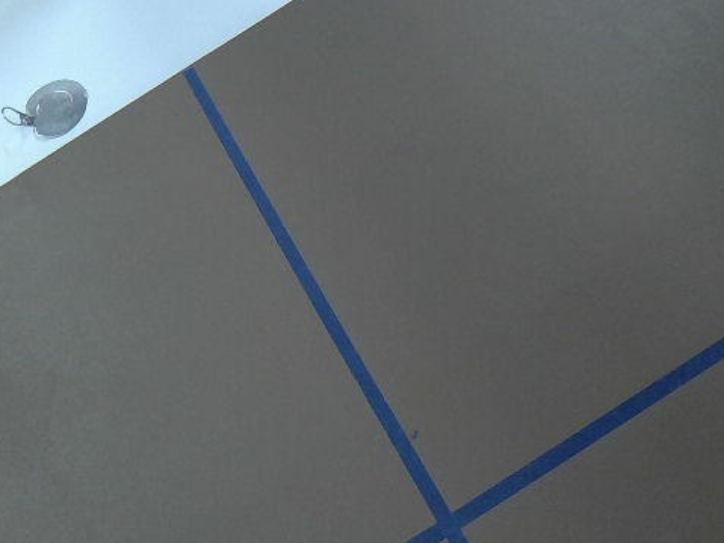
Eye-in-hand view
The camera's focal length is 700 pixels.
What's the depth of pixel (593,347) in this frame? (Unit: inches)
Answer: Its depth is about 17.0 in.
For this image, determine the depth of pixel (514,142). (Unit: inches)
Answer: It's roughly 19.1 in from the lens.
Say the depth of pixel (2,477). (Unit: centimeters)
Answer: Roughly 49.7 cm.
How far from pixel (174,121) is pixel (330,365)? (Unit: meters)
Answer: Close to 0.239 m.
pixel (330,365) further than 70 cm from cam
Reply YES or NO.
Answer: NO.
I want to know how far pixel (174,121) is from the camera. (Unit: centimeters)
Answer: 55.7 cm.
